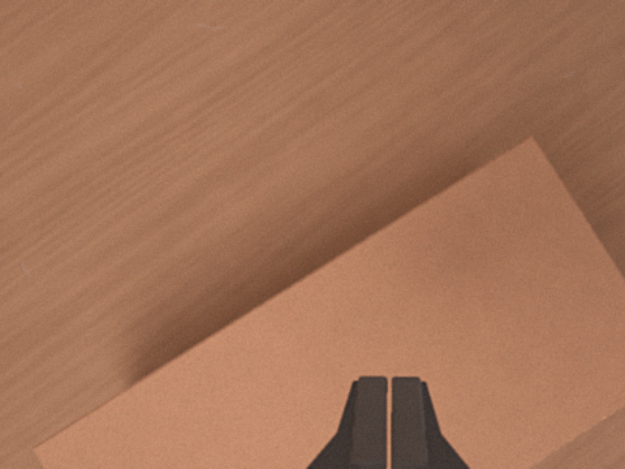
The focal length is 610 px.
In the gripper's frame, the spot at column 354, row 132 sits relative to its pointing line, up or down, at 5 cm up.
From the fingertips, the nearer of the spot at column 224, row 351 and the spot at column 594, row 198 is the spot at column 224, row 351.
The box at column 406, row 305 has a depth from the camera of 20 cm.
